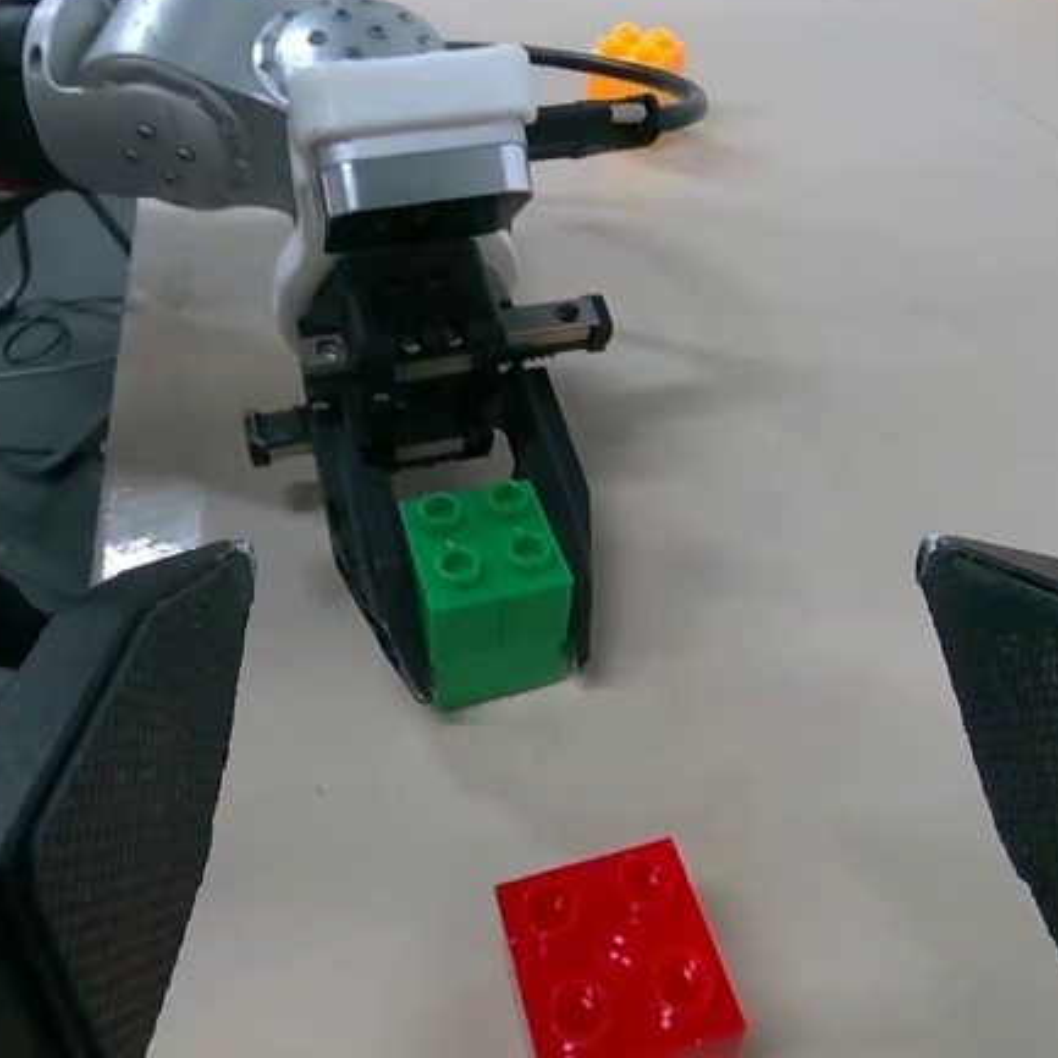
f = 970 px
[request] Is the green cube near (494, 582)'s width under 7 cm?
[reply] Yes.
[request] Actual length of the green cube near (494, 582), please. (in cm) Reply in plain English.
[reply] Taking its longest dimension, the green cube near (494, 582) measures about 4.5 cm.
